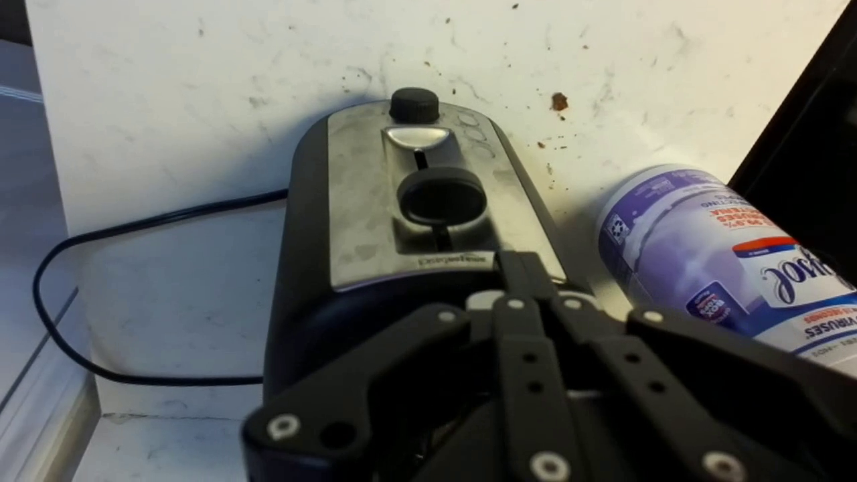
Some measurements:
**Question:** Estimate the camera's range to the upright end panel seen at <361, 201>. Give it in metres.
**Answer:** Its depth is about 0.226 m.

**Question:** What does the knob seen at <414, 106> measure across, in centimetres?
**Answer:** About 2.8 cm.

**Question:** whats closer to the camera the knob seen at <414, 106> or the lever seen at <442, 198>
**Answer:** It looks like the lever is nearer.

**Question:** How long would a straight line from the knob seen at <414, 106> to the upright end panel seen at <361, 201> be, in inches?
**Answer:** Approximately 3.1 in.

